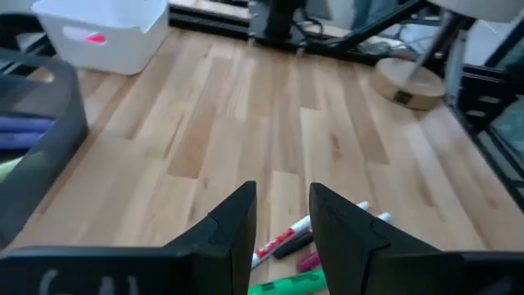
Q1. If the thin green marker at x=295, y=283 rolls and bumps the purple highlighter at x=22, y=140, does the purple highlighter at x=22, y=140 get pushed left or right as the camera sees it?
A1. left

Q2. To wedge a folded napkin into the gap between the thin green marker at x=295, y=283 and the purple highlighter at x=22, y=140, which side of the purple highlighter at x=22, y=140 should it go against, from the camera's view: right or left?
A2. right

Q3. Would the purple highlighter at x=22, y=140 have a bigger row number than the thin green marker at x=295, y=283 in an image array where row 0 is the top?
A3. no

